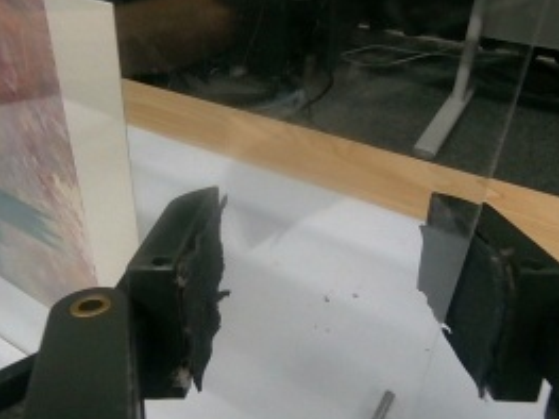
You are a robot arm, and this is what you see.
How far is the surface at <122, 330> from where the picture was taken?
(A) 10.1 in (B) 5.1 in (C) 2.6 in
(C)

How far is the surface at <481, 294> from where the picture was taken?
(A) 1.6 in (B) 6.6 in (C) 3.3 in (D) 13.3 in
(C)

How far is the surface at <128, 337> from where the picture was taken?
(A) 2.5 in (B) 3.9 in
(A)

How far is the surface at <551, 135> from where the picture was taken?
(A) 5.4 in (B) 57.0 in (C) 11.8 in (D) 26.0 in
(B)

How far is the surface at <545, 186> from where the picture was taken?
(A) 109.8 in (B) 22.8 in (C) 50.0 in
(C)

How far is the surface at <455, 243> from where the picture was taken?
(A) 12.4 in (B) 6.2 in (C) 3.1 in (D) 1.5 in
(C)

